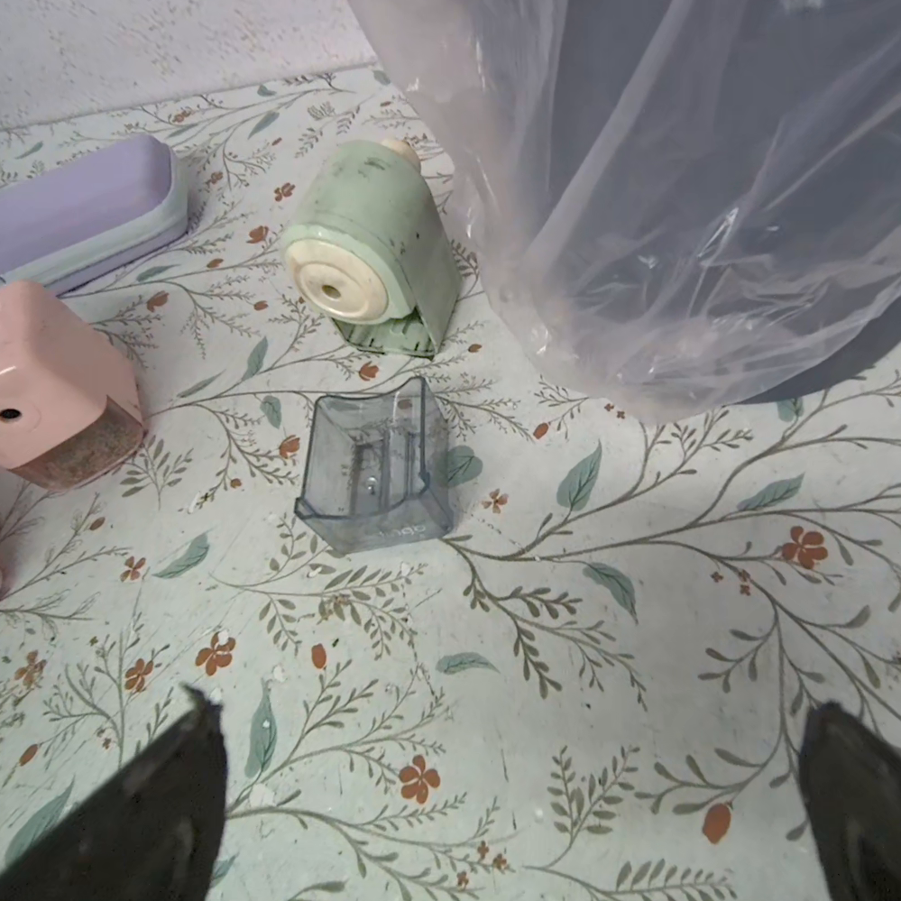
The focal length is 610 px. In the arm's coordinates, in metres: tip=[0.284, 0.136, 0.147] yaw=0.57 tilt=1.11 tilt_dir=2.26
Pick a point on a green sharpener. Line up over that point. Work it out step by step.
Green sharpener: pixel (376, 248)
Going straight down, the gripper lands at: (618, 818)
Gap right in the picture: about -0.075 m
Gap up in the picture: about 0.186 m
Picture right, in the arm's axes = (cos(yaw), sin(yaw)) = (cos(0.57), sin(0.57)) = (0.842, 0.540)
Picture up, in the arm's axes = (-sin(yaw), cos(yaw)) = (-0.540, 0.842)
Move = gap right * picture right + gap up * picture up = -0.075 * (0.842, 0.540) + 0.186 * (-0.540, 0.842) = (-0.164, 0.116) m
Goal = tip + move = (0.284, 0.136) + (-0.164, 0.116) = (0.120, 0.252) m
Length of the move = sqrt((-0.164)^2 + 0.116^2) = 0.201 m
Already lined up (within 0.02 m)? 0.201 >= 0.02, so no
